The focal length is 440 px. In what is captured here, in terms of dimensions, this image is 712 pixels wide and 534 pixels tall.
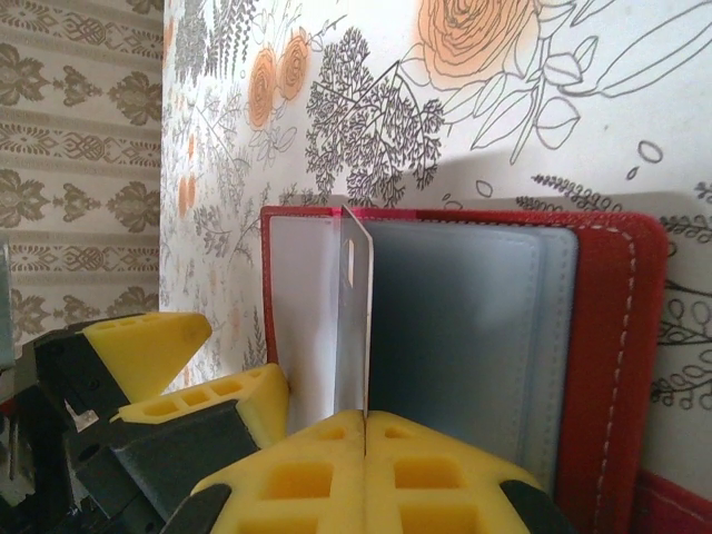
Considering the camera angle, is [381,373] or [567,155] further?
[381,373]

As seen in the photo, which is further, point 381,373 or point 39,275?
point 39,275

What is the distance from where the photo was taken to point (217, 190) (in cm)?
29.7

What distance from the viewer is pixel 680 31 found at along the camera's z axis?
0.216ft

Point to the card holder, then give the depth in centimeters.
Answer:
(617, 334), 6.7 centimeters

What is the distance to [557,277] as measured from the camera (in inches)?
2.84

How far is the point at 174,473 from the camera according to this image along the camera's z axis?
0.132 metres

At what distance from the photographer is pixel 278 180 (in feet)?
0.667

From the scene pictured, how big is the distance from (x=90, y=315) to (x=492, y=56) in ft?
2.021

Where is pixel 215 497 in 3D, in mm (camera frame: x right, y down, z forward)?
(-20, 32, 60)

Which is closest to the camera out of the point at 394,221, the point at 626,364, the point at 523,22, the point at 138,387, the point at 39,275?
the point at 626,364

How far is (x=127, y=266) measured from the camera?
1.911 ft

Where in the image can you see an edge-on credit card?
(354, 312)

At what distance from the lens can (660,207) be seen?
68mm

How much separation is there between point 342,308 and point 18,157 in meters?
0.566

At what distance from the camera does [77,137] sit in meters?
0.536

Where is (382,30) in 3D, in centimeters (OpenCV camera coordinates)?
(0.7, -7.2, 13.2)

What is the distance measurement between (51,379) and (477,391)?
21.9 centimetres

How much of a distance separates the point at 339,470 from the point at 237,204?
21.3 centimetres
